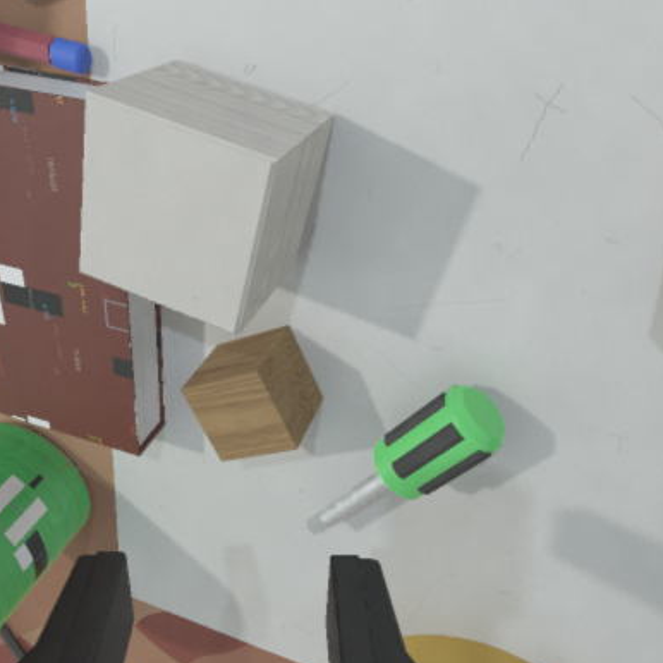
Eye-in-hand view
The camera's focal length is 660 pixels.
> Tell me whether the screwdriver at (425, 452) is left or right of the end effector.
Looks like right.
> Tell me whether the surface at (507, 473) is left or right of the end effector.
Looks like right.
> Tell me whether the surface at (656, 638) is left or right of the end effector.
Looks like right.
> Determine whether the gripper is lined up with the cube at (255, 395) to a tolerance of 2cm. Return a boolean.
True
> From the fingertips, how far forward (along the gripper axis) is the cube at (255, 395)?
Looks like 3.2in.
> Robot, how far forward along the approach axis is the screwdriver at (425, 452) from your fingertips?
Approx. 2.7in.
